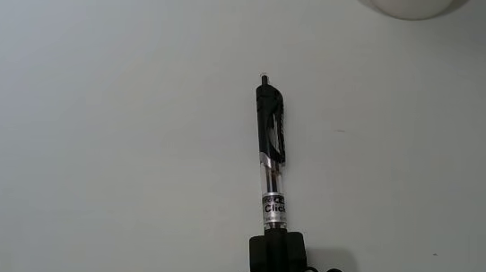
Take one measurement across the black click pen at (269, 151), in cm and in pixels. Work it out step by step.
Physical size ~ 1.3 cm
Edge pixels: (260, 151), (284, 151)
Size in pixels = 284 - 260 = 24 px
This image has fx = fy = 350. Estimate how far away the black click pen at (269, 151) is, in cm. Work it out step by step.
Distance from the camera = focal length * physical size / size in pixels = 350 * 1.3 / 24 = 19.0 cm
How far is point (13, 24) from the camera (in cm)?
25.2
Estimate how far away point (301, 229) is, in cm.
17.9
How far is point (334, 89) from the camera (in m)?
0.214
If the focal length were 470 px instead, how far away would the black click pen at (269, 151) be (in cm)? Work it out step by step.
Distance from the camera = focal length * physical size / size in pixels = 470 * 1.3 / 24 = 25.5 cm
